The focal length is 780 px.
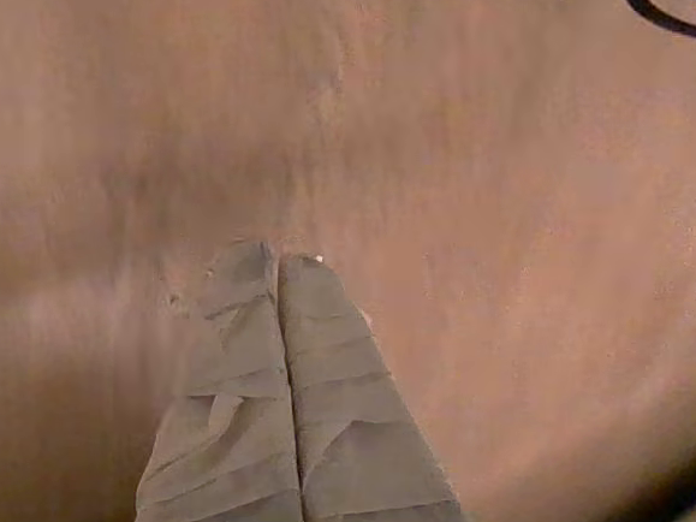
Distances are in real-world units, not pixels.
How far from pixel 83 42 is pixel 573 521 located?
137.8cm

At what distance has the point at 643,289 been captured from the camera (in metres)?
1.285

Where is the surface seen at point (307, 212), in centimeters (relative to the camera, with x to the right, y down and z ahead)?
(-3.6, -4.0, 66.7)

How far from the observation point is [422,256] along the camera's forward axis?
32.26 inches

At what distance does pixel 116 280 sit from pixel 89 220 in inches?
2.22

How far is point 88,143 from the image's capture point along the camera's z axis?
486 mm

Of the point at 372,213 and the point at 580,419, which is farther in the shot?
the point at 580,419

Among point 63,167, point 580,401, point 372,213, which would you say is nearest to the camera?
point 63,167

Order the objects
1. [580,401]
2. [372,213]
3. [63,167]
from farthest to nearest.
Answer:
[580,401], [372,213], [63,167]

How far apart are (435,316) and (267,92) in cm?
39.3

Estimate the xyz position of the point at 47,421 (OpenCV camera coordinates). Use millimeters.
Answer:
(-225, 121, 554)

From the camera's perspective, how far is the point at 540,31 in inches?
31.42

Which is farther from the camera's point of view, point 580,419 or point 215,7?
point 580,419

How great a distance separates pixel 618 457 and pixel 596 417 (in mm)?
223

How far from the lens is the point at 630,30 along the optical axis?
91.7 cm

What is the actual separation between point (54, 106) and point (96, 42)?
0.152 feet

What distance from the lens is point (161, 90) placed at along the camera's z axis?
51.2 cm

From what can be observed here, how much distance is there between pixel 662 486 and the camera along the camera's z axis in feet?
5.882

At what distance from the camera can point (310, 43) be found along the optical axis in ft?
1.940

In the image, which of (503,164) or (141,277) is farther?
(503,164)

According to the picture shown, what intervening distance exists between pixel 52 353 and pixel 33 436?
0.072 metres

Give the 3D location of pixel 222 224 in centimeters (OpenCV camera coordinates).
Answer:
(-9.7, -2.8, 60.2)

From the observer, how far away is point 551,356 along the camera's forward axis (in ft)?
3.790
